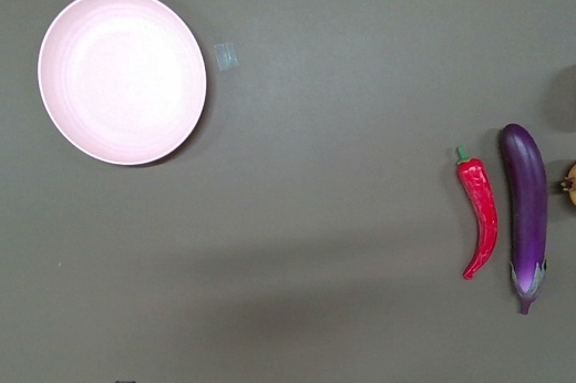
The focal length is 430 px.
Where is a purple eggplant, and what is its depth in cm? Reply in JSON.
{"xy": [518, 148], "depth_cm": 51.2}
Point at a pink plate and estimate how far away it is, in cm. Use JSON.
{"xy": [120, 60], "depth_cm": 51.2}
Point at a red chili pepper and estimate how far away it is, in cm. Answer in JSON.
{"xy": [470, 167], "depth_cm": 53.0}
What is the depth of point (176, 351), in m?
0.597
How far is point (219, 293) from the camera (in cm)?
58.1
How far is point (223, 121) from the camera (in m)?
0.536
